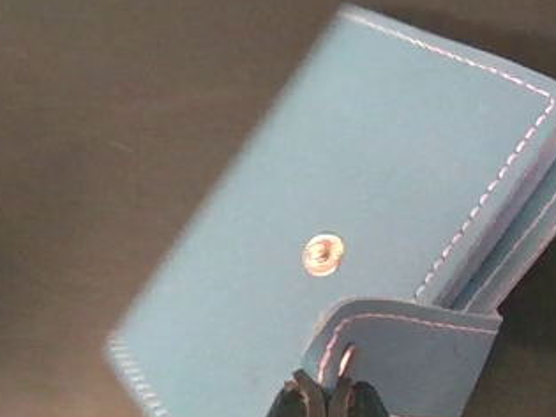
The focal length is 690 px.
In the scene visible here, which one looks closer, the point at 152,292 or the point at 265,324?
the point at 265,324

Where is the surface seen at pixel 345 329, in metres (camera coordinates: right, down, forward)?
(0.010, 0.017, 0.100)

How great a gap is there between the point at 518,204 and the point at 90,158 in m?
0.12

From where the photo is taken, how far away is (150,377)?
0.17m

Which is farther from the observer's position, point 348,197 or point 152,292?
point 152,292

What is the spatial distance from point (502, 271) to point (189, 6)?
0.12 m

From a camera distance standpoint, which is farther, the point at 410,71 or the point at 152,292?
the point at 152,292

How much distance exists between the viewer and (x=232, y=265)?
16.4cm

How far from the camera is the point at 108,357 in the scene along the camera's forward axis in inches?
7.55

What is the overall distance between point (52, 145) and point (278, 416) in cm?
15.3

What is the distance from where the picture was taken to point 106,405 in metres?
0.19

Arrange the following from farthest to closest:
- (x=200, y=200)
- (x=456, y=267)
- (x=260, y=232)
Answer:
(x=200, y=200), (x=260, y=232), (x=456, y=267)

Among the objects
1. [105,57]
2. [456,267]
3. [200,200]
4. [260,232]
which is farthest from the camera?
[105,57]

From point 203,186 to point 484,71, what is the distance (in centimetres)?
8.4

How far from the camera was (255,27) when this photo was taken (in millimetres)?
196

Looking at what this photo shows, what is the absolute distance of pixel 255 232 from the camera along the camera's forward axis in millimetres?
164

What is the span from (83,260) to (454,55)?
0.385 feet

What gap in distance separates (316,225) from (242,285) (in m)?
0.02

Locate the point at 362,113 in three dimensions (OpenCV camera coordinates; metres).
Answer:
(0.020, -0.022, 0.158)

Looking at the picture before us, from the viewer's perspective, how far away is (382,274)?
5.59 inches

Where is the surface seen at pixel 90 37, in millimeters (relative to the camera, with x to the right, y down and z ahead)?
(-58, -53, 215)

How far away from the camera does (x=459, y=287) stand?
0.14m

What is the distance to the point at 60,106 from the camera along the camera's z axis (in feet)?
0.70
